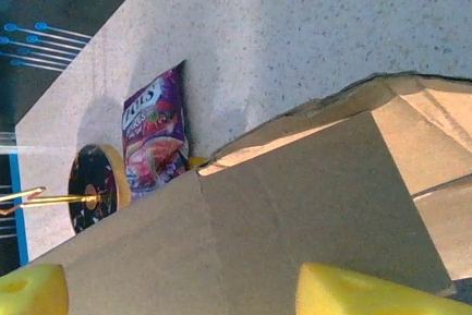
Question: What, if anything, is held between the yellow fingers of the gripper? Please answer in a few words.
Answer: Nothing is being held.

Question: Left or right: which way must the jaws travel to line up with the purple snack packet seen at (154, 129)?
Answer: left

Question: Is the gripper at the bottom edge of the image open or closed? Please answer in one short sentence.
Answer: The gripper is open.

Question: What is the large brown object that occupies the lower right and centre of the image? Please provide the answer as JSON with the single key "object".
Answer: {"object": "cardboard box"}

